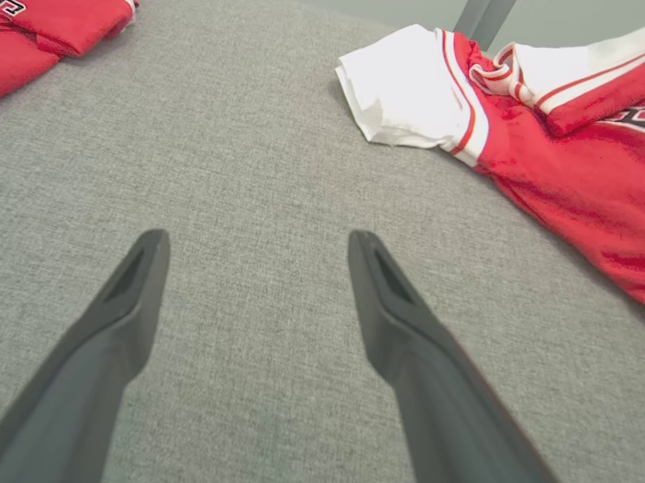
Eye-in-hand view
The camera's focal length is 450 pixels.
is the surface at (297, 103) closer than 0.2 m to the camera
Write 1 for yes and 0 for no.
0
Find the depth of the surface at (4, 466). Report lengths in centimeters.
Close to 5.2 cm.
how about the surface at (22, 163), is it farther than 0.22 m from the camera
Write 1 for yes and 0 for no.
0
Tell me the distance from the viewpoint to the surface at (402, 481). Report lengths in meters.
Maybe 0.149 m.
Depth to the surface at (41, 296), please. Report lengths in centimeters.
Approximately 14.2 cm.
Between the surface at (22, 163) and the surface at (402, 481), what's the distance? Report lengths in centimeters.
approx 18.7 cm
